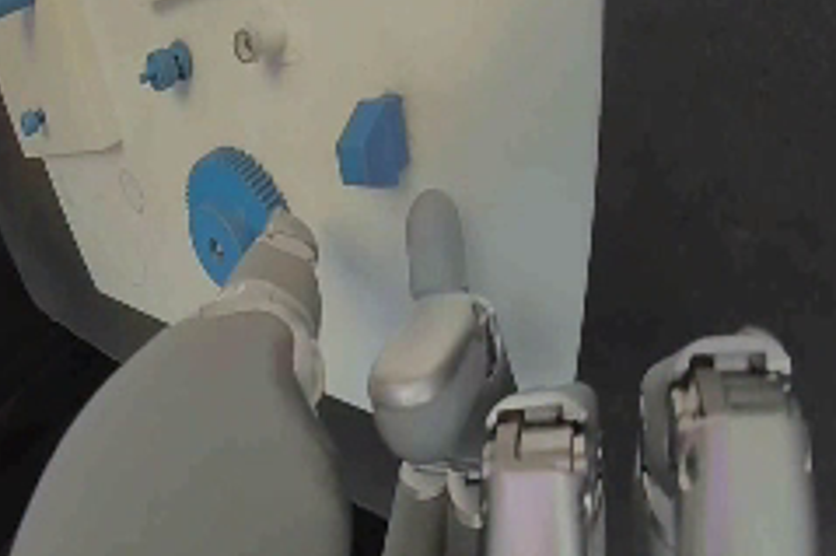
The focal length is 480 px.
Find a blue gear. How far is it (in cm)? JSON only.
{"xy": [232, 201], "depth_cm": 18.2}
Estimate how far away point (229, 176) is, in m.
0.180
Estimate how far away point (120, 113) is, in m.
0.220
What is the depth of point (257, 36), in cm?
13.7
